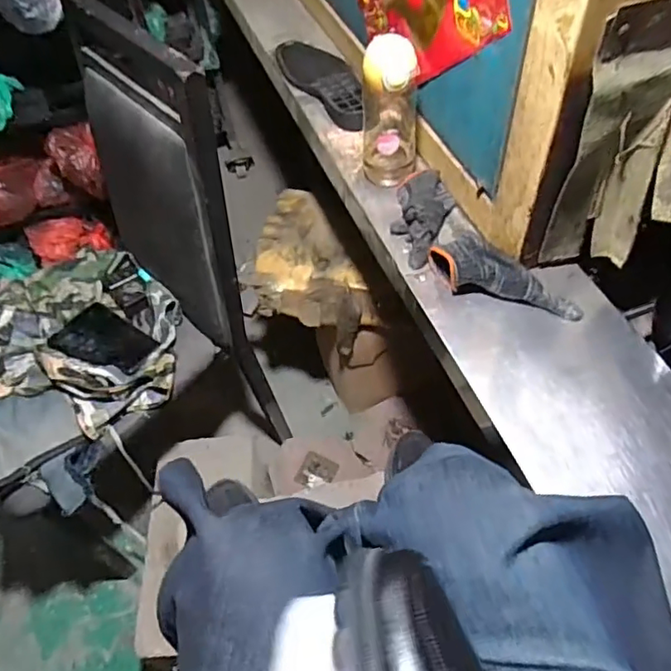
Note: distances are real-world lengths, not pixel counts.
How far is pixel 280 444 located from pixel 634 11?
3.422 ft

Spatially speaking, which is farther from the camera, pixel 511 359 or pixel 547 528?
pixel 511 359

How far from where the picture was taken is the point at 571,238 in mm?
677

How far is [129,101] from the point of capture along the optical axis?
2.589 ft

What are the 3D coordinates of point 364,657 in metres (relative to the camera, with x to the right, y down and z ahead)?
(0.015, 0.168, 0.296)

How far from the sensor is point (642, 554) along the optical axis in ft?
1.555

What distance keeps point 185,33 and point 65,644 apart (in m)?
1.581

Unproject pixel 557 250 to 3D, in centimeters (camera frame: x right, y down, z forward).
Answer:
(27.0, -10.4, 69.2)

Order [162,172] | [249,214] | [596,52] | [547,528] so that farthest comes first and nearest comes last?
[249,214]
[162,172]
[596,52]
[547,528]

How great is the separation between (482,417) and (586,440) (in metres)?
0.105

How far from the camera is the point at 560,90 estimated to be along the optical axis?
1.682 feet

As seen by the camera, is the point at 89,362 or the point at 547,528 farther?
the point at 89,362

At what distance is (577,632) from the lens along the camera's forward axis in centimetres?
38.3

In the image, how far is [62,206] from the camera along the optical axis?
4.416 feet

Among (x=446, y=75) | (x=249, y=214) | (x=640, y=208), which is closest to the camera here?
(x=640, y=208)

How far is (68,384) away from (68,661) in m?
0.604

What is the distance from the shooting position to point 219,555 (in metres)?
0.399

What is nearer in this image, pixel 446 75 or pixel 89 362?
pixel 446 75

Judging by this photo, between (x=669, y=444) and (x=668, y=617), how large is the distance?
172 mm

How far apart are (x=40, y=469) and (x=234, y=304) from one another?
0.384m

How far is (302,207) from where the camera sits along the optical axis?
1211mm

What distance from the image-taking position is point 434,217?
2.448 feet

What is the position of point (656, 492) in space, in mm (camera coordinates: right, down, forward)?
(306, 150, 541)
